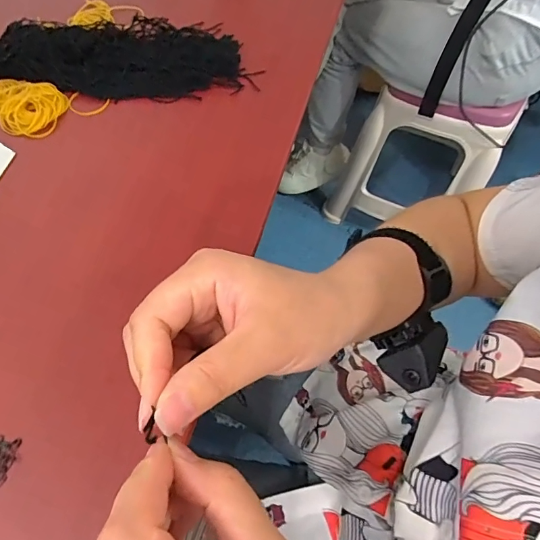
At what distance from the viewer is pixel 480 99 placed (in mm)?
971

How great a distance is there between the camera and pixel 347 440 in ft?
1.410

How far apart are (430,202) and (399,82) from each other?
2.536ft

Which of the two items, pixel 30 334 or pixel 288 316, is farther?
pixel 30 334

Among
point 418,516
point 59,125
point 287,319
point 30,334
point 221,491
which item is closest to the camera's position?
point 221,491

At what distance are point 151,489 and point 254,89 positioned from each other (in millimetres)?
417

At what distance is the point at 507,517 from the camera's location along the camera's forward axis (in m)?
0.230

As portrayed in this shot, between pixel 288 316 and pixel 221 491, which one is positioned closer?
pixel 221 491

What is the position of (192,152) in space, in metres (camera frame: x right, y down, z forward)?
(-0.085, -0.122, 0.425)

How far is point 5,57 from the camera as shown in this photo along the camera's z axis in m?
0.426

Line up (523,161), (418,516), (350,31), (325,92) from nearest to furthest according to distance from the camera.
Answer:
1. (418,516)
2. (350,31)
3. (325,92)
4. (523,161)

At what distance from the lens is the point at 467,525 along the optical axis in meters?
0.245

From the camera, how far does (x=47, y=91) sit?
41.2cm

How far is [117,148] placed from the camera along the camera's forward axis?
0.413m

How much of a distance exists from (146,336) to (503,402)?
8.07 inches

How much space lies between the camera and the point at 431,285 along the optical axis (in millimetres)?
299

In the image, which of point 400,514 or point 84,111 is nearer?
point 400,514

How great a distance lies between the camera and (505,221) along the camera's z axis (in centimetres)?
31.7

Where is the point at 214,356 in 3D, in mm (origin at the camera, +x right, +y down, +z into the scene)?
(-24, 34, 167)

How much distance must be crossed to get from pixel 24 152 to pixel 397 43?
0.875m

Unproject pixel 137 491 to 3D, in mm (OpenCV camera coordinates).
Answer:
(-45, 73, 134)

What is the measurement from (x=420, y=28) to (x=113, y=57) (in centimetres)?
77.2

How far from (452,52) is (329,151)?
0.462 metres
